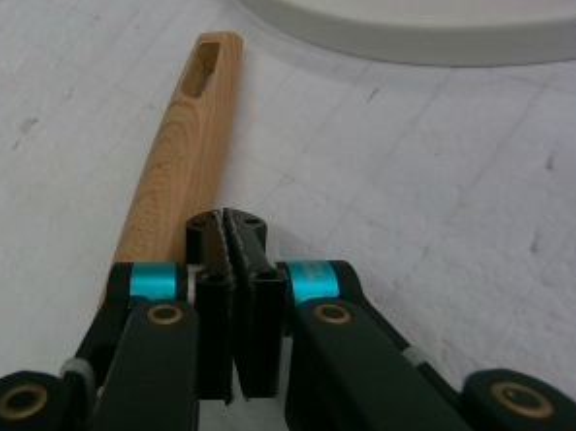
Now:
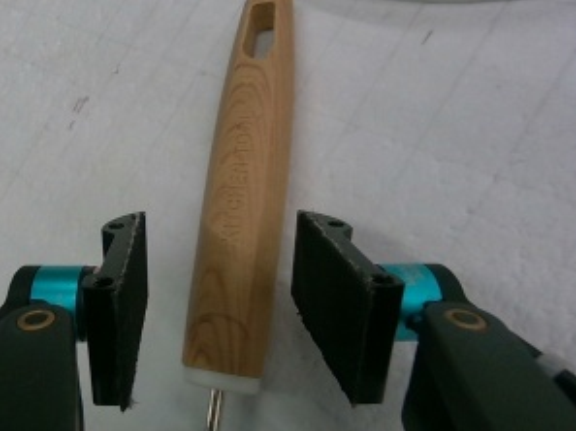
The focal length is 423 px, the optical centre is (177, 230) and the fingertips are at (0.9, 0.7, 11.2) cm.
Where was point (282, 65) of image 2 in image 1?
[216, 106]
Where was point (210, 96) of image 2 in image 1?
[152, 131]
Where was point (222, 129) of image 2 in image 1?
[146, 166]
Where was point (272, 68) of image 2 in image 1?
[204, 109]
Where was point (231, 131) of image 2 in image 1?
[152, 170]
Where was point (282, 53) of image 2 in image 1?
[218, 95]
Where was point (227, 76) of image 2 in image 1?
[165, 113]
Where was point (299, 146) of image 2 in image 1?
[232, 193]
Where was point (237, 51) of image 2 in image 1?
[177, 88]
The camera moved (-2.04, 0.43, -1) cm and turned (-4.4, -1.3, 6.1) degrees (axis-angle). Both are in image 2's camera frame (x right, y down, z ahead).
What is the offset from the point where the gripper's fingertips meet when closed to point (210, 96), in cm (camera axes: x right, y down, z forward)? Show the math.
Match in image 1: (152, 131)
Lens distortion: small
With the camera's turn undone = (152, 131) rotated by (4.4, 1.3, -6.1) degrees = (149, 99)
Parallax in x = 149 − 210 = -61 px
Pixels from centre = 149 − 177 = -28 px
Depth = (focal length × move right − pixels from centre × move ahead) ÷ parallax = (423 × (-2.04) − (-28) × (-1)) ÷ (-61) = (-862.92 − 28) ÷ (-61) = -890.92 ÷ (-61) = 14.6 cm
Right of the camera = (x − centre x) × depth ÷ focal length = (210 − 177) × 14.6 ÷ 423 = 1.1 cm
Down from the camera = (y − centre y) × depth ÷ focal length = (96 − 230) × 14.6 ÷ 423 = -4.6 cm
Offset = (right, down, depth) − fingertips = (1.1, -4.6, 14.6) − (0.9, 0.7, 11.2) = (0.2, -5.3, 3.4) cm
If I closed now, would that point be between the fingertips? no
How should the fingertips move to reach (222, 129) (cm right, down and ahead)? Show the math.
Match in image 1: (146, 166)
Lens distortion: small
With the camera's turn undone = (146, 166) rotated by (4.4, 1.3, -6.1) degrees = (147, 136)
Parallax in x = 147 − 222 = -75 px
Pixels from centre = 147 − 177 = -30 px
Depth = (focal length × move right − pixels from centre × move ahead) ÷ parallax = (423 × (-2.04) − (-30) × (-1)) ÷ (-75) = (-862.92 − 30) ÷ (-75) = -892.92 ÷ (-75) = 11.9 cm
Right of the camera = (x − centre x) × depth ÷ focal length = (222 − 177) × 11.9 ÷ 423 = 1.3 cm
Down from the camera = (y − centre y) × depth ÷ focal length = (129 − 230) × 11.9 ÷ 423 = -2.8 cm
Offset = (right, down, depth) − fingertips = (1.3, -2.8, 11.9) − (0.9, 0.7, 11.2) = (0.4, -3.5, 0.7) cm
If I closed now, would that point be between the fingertips? no
